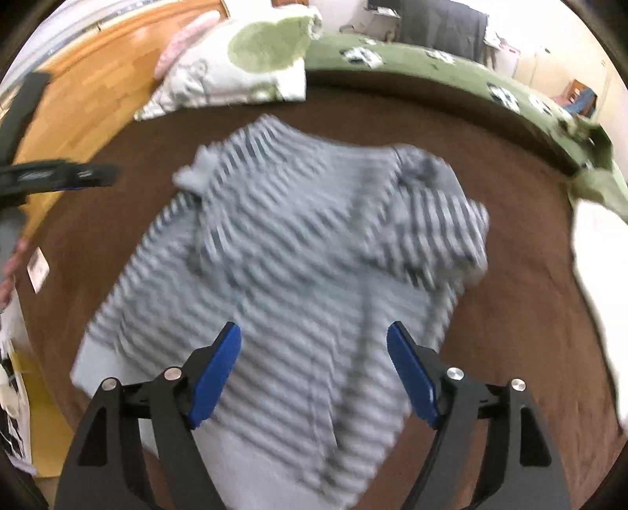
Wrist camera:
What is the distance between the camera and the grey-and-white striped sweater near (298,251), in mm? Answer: approx. 282 millimeters
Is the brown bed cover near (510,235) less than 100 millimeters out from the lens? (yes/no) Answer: no
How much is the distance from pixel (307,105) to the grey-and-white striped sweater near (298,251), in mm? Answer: approx. 440 millimeters
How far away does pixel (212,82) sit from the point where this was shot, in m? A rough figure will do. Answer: approx. 0.50 meters
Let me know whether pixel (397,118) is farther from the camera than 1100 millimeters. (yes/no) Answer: no
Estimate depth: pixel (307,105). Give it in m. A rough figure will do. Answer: approx. 0.51 meters
